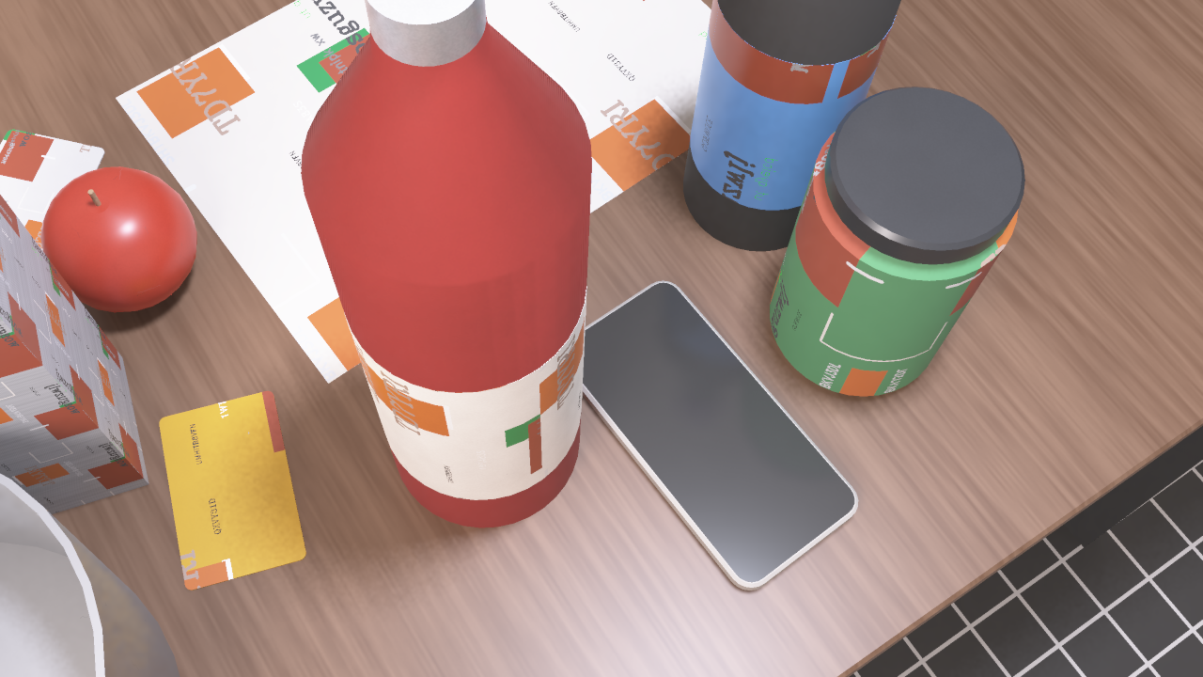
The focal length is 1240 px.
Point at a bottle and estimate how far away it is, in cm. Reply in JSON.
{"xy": [459, 254], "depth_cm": 35.0}
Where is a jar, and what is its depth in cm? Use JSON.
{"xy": [894, 238], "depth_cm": 47.5}
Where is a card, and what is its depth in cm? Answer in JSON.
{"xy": [230, 490], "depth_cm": 56.8}
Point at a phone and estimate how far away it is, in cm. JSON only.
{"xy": [711, 436], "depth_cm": 57.9}
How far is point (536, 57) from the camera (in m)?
0.68
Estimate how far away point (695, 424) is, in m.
0.58
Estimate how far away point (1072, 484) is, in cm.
58.3
